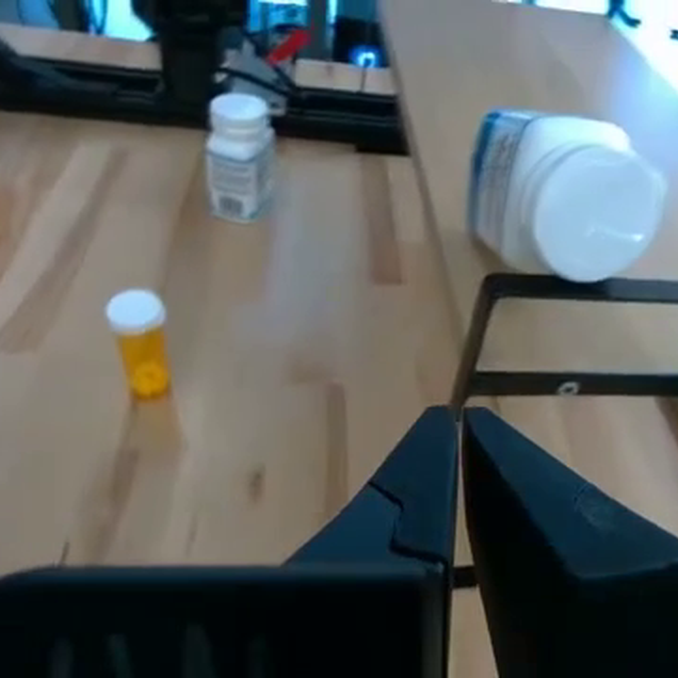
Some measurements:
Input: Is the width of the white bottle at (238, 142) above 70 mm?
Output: No
